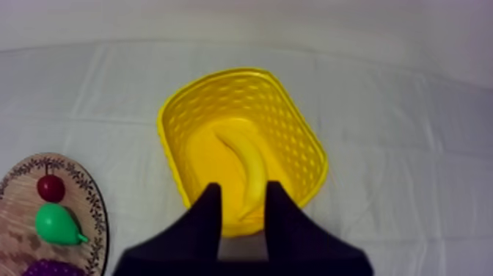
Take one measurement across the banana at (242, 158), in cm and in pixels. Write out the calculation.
True size ≈ 13.3 cm
Edges: (234, 128), (256, 208)
Size in the image = √((256 - 234)² + (208 - 128)²) = 83 px
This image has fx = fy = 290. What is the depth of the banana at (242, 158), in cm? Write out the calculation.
Depth = focal length · true size / size in the image = 290 · 13.3 / 83 = 46.5 cm
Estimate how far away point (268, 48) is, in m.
0.55
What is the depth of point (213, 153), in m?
0.45
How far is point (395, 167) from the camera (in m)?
0.45
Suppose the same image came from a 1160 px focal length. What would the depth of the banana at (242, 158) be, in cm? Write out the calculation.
Depth = focal length · true size / size in the image = 1160 · 13.3 / 83 = 185.9 cm
